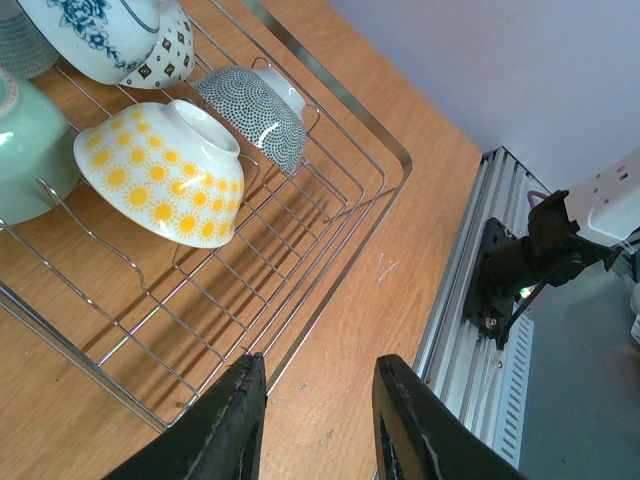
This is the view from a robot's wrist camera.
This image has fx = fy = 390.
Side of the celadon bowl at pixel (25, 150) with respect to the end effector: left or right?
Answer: left
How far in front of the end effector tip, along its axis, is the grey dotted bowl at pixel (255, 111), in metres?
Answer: 0.247 metres
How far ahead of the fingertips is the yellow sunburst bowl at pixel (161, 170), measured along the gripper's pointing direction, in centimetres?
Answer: 15.3 centimetres
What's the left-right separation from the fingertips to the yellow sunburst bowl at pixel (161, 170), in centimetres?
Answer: left by 9.5 centimetres
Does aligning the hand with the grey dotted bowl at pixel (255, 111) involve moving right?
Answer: no
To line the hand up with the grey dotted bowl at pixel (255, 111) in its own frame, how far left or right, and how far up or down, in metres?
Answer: left by 0.053 metres, up by 0.027 metres
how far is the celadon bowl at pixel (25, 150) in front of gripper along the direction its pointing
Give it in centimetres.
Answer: 16.1 centimetres
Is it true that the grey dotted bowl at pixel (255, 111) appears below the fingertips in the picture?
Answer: no
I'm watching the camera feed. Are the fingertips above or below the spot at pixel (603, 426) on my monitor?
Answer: above
